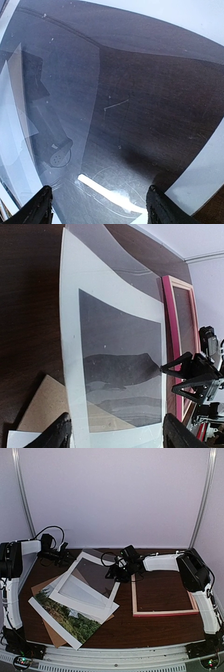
the sheet @ x=109, y=93 ahead of fingertips along the gripper's axis: 48 millimetres
Fingers up or down in cam image for the sheet @ x=109, y=93: up
